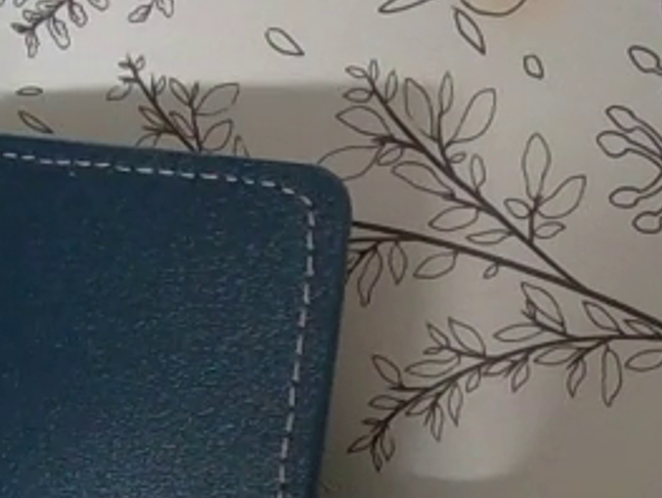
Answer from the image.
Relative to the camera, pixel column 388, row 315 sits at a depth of 130 millimeters.
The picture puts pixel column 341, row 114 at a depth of 131 millimeters.
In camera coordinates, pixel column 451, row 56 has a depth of 127 millimeters.
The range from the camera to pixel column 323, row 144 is 131 millimeters.
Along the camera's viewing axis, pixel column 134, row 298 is 116 millimeters out.
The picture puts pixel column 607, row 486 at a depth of 126 millimeters.
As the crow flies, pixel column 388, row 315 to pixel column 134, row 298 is 34 millimeters.
